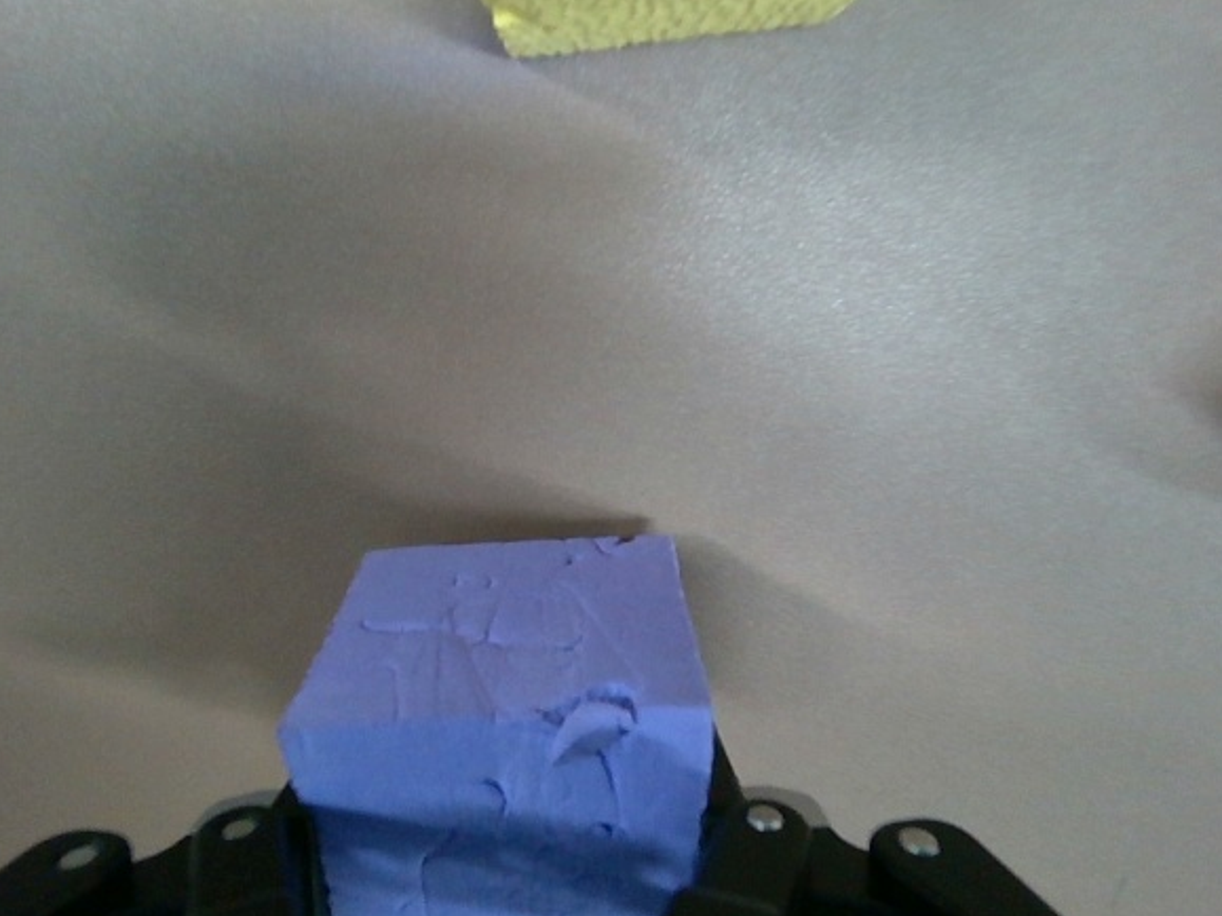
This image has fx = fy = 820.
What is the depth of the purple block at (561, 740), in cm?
11.5
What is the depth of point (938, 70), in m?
0.151
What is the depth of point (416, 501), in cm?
17.4
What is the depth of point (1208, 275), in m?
0.160
